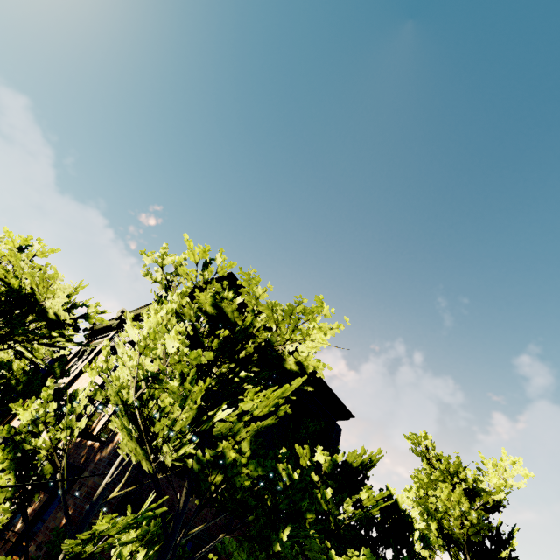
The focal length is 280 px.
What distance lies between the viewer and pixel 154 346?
439cm

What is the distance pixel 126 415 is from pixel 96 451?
547 centimetres

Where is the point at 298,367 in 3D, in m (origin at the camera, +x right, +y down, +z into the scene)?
(0.38, 1.79, 5.71)

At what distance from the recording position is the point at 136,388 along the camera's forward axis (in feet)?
17.7

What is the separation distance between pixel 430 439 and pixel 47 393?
2226 centimetres

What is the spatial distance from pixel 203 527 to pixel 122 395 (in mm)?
2836

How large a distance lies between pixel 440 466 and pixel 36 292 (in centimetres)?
2322

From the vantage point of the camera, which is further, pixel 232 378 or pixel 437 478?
pixel 437 478

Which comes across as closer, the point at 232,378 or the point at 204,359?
the point at 204,359

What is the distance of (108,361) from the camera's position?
605 cm

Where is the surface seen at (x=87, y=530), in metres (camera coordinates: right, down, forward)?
(-4.27, 5.54, 6.19)

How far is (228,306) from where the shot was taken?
573cm

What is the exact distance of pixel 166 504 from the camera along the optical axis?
330 inches

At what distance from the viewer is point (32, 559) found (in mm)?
5273

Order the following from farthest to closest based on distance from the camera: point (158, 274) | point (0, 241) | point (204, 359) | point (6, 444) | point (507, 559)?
point (507, 559) → point (6, 444) → point (0, 241) → point (158, 274) → point (204, 359)

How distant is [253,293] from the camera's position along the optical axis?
552 centimetres

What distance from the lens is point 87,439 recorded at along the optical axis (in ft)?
30.2

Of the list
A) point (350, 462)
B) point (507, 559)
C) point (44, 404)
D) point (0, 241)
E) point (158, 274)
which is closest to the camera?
point (44, 404)

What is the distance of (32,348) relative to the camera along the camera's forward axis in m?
11.1

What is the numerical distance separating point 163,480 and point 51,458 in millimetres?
4150

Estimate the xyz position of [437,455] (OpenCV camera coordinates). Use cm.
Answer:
(1074, 1193, 1905)

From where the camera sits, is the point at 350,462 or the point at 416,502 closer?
the point at 350,462

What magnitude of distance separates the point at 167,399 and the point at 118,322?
573 inches
